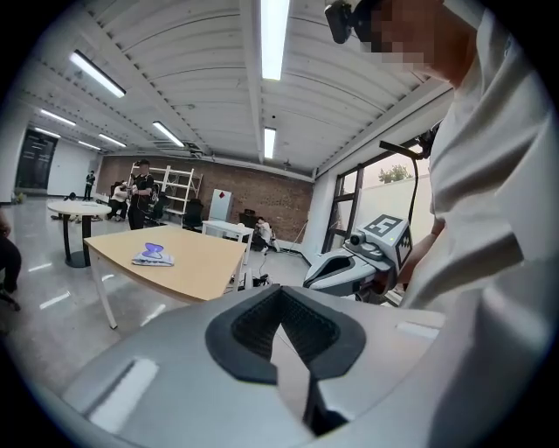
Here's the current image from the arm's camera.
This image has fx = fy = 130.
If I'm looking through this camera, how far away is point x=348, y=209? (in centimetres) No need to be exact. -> approximately 281 centimetres
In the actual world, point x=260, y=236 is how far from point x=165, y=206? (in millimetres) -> approximately 3308 millimetres
